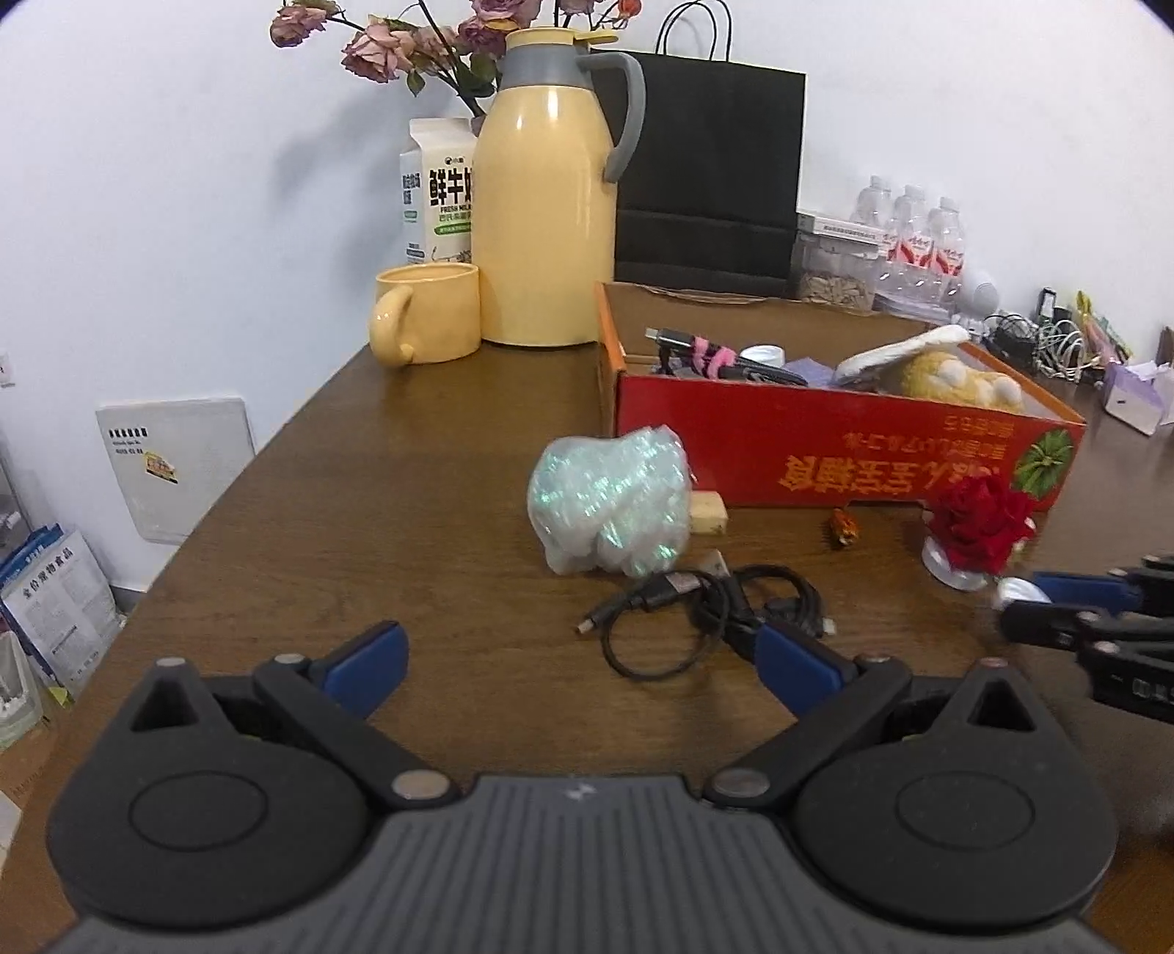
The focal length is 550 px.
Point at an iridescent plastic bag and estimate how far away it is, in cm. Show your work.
Pixel: (613, 507)
Opposite edges: (528, 517), (692, 496)
Span in pixels = √((692 − 528)² + (517 − 496)²) = 165 px
Physical span ≈ 6.5 cm
Distance = focal length × physical span ÷ span in pixels = 550 × 6.5 ÷ 165 = 21.7 cm
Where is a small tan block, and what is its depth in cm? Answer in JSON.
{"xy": [709, 514], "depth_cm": 25.5}
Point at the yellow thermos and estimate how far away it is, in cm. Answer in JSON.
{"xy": [544, 213], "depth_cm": 43.2}
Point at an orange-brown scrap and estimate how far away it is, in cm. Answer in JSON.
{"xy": [844, 529], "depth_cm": 24.4}
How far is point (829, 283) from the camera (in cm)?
57.9
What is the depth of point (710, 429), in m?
0.250
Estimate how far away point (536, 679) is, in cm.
18.5
